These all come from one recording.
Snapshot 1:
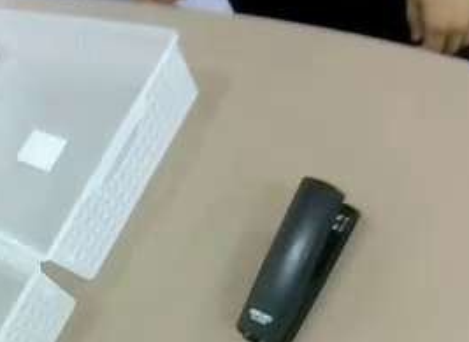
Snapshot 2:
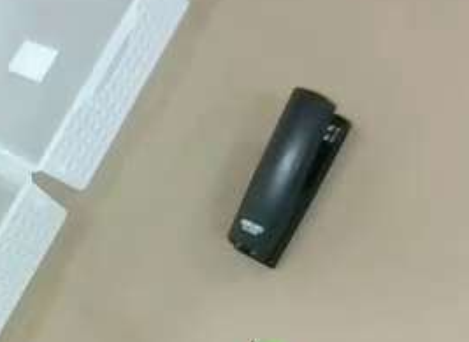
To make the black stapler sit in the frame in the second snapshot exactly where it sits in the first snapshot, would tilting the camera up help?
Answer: yes
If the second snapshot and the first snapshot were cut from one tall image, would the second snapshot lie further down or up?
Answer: down
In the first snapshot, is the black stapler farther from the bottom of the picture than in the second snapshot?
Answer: no
